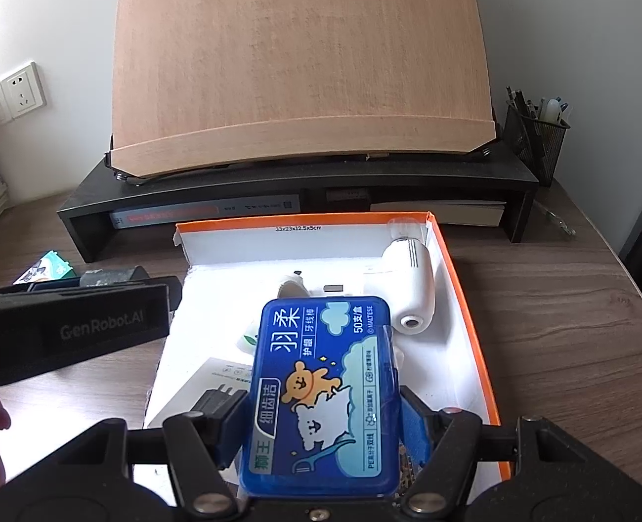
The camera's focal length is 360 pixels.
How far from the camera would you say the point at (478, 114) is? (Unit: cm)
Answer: 32.9 centimetres.
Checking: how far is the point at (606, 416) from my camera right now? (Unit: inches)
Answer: 8.0 inches.
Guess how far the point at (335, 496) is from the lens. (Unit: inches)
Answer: 3.8 inches.
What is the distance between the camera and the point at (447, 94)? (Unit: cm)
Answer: 32.6 centimetres.
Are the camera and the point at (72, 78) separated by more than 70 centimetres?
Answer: No.
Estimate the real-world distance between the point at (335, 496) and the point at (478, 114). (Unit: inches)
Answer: 14.1 inches.
